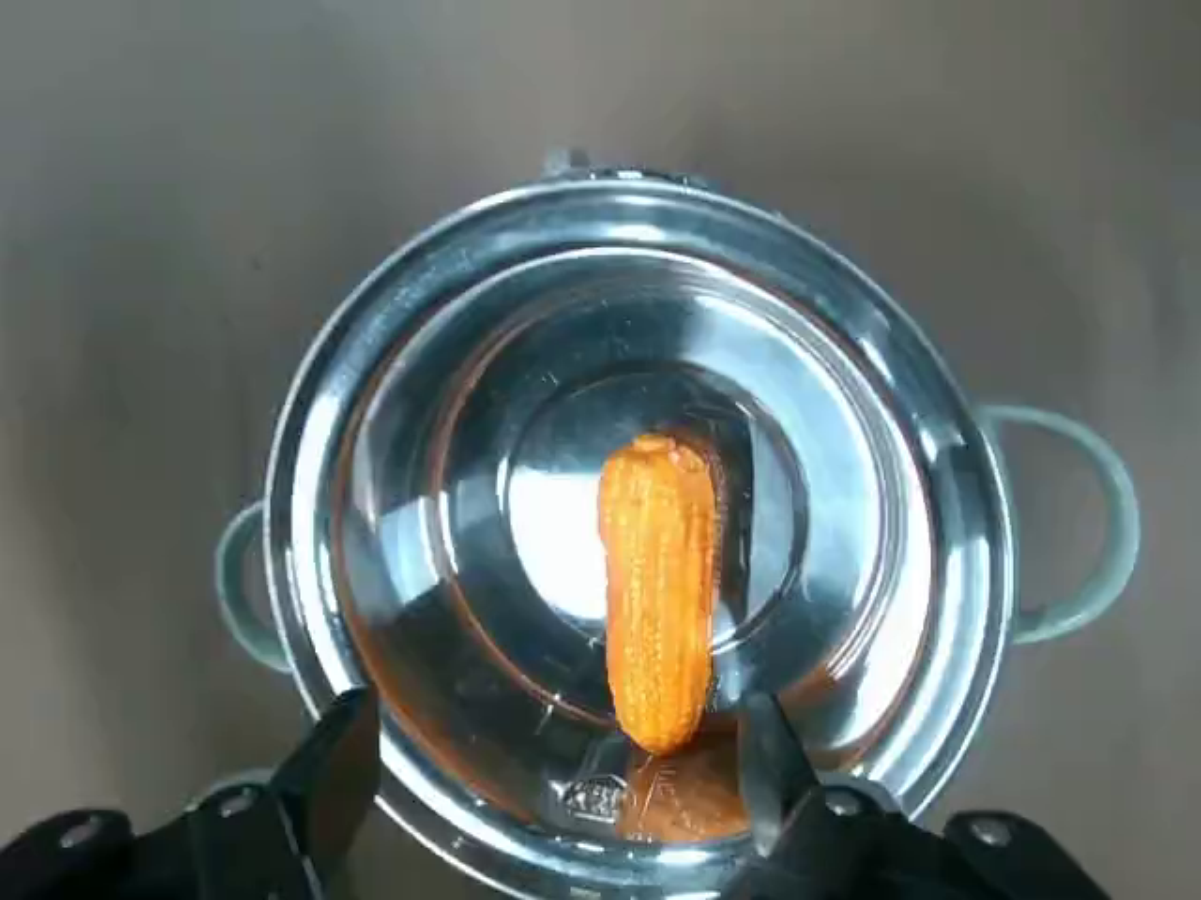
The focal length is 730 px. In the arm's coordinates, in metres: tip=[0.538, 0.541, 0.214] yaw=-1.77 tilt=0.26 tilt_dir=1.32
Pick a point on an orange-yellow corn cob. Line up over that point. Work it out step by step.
Orange-yellow corn cob: pixel (661, 591)
Where the gripper would land: (664, 567)
Gap right in the image ≈ -0.002 m
Gap up in the image ≈ -0.010 m
Image right, in the arm's axes = (cos(yaw), sin(yaw)) = (cos(-1.77), sin(-1.77)) = (-0.198, -0.980)
Image up, in the arm's axes = (-sin(yaw), cos(yaw)) = (0.980, -0.198)
Move = gap right · image right + gap up · image up = -0.002 · (-0.198, -0.980) + (-0.010) · (0.980, -0.198) = (-0.009, 0.004) m
New position = tip + move = (0.538, 0.541) + (-0.009, 0.004) = (0.529, 0.545) m
Length of the move = √((-0.009)² + 0.004²) = 0.010 m
Already lined up (within 0.02 m)? 0.010 < 0.02, so yes
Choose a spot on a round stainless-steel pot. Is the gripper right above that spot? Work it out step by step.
Round stainless-steel pot: pixel (301, 492)
Where the gripper would land: (664, 567)
Gap right in the image ≈ -0.121 m
Gap up in the image ≈ 0.032 m
Image right, in the arm's axes = (cos(yaw), sin(yaw)) = (cos(-1.77), sin(-1.77)) = (-0.198, -0.980)
Image up, in the arm's axes = (-sin(yaw), cos(yaw)) = (0.980, -0.198)
Move = gap right · image right + gap up · image up = -0.121 · (-0.198, -0.980) + 0.032 · (0.980, -0.198) = (0.055, 0.112) m
New position = tip + move = (0.538, 0.541) + (0.055, 0.112) = (0.593, 0.653) m
Length of the move = √(0.055² + 0.112²) = 0.125 m
Lined up (within 0.02 m)? 0.125 ≥ 0.02, so no
